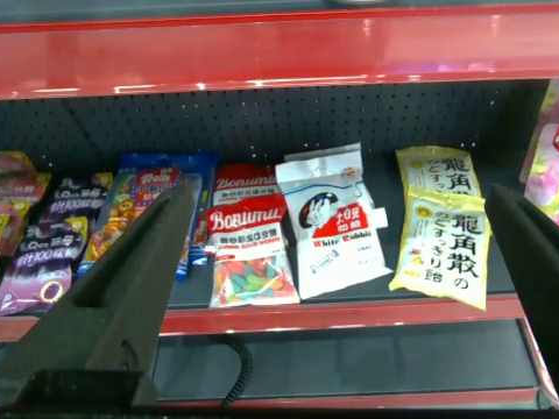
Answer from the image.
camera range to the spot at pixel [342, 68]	9 in
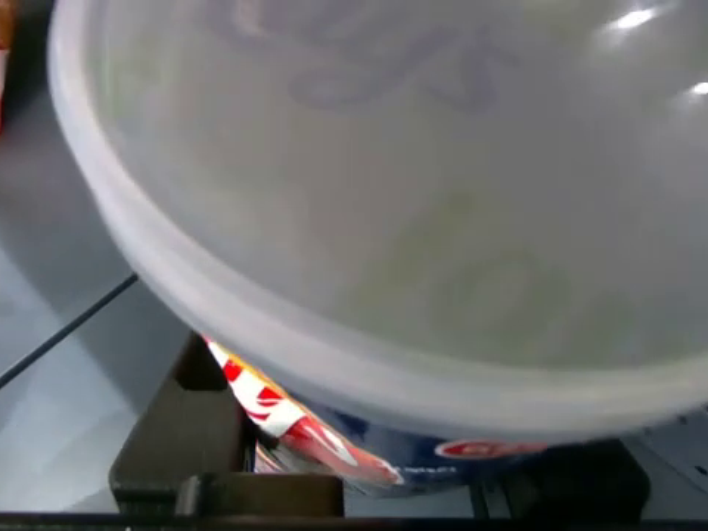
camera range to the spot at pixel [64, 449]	8 in
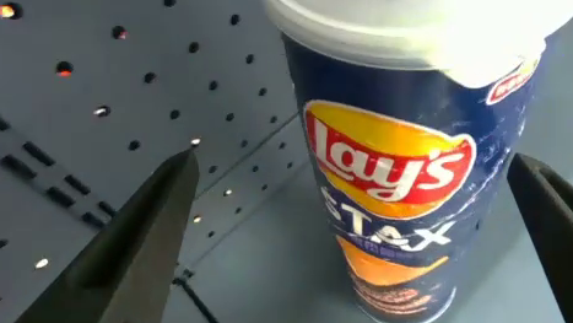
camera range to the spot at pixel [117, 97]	8 in
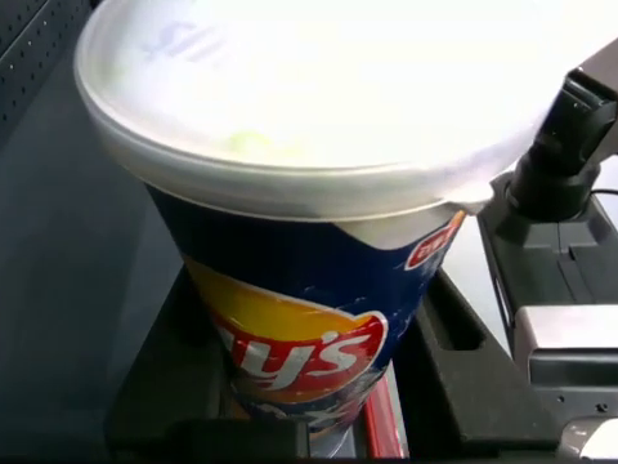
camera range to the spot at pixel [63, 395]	9 in
